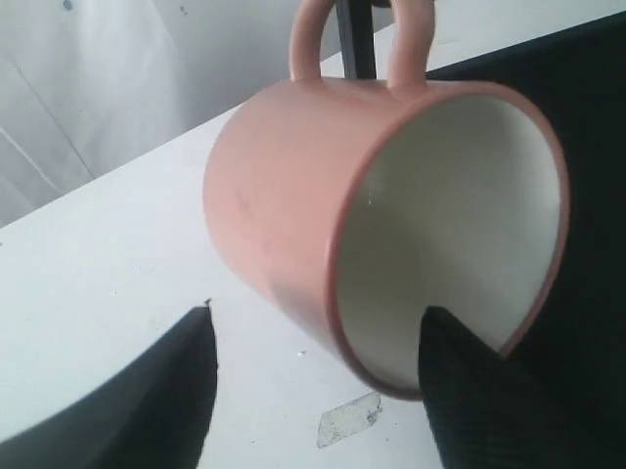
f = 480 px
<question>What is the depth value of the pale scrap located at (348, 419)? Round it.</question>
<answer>33 cm</answer>
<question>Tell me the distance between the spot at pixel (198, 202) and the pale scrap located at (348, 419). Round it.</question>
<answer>27 cm</answer>
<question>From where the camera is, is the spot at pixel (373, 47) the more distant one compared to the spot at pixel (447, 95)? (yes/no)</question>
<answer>Yes</answer>
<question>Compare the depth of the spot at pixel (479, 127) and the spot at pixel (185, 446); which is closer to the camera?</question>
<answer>The spot at pixel (185, 446)</answer>
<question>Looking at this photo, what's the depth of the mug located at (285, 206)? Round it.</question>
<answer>12 cm</answer>
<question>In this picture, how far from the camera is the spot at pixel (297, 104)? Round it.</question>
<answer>14 cm</answer>
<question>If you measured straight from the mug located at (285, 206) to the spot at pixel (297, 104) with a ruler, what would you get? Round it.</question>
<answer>4 cm</answer>
